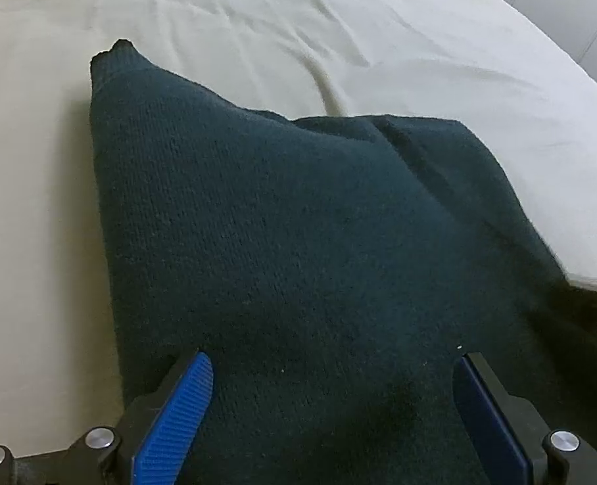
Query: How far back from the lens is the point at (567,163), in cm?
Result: 36.3
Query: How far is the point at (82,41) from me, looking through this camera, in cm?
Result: 26.7
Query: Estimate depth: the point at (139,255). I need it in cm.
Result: 13.6
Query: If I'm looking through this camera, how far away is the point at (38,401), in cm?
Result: 12.0
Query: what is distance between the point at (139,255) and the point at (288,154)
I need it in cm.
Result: 8.0
